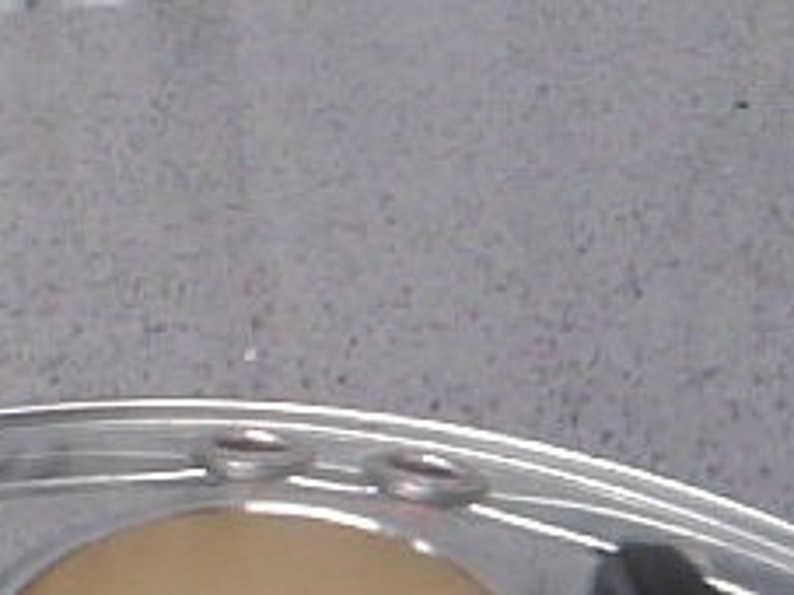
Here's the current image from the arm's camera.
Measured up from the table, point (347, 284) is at 0.0 cm.
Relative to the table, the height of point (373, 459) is 4.9 cm.
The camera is 18.6 cm above the table.
